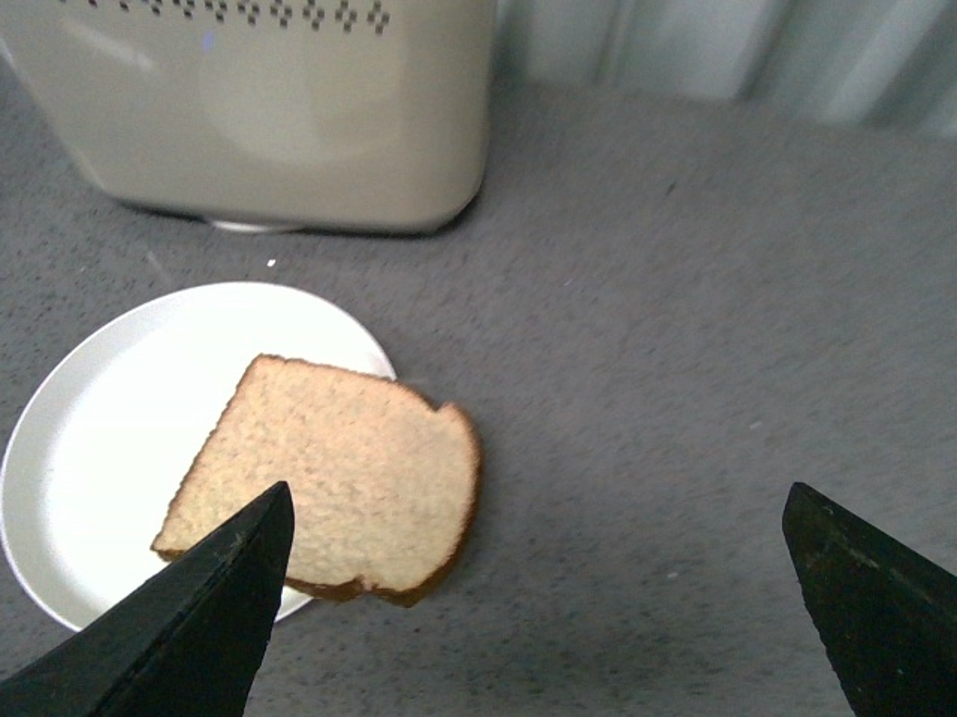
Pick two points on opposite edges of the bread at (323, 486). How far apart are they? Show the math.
True size ≈ 10.1 cm
Endpoints: (298, 589), (352, 373)
Apparent size = √((352 − 298)² + (589 − 373)²) = 223 px
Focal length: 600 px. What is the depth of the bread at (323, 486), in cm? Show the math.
Distance from the camera = focal length × true size / apparent size = 600 × 10.1 / 223 = 27.2 cm
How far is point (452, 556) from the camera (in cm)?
24.4
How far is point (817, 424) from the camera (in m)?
0.32
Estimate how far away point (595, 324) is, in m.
0.35
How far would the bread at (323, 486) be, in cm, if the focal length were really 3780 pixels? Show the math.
Distance from the camera = focal length × true size / apparent size = 3780 × 10.1 / 223 = 171.2 cm
